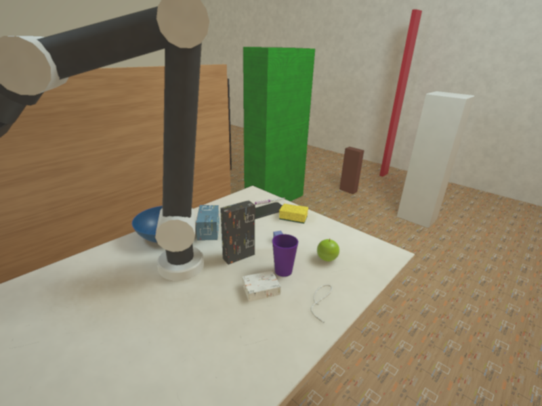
Check whether the distance from the camera to the box at (207, 222) is below 200 cm. (yes/no)
yes

Check whether the distance from the camera to point (172, 373) is below 200 cm. (yes/no)
yes

Check whether the distance from the camera to the cup at (283, 254) is below 40 cm. (yes/no)
no

Check whether the distance from the camera to the phone at (267, 210) is below 60 cm. (yes/no)
no

Check whether the distance from the camera to point (192, 47) is below 130 cm. (yes/no)
yes

Check whether the distance from the camera to point (205, 197) is below 200 cm. (yes/no)
yes

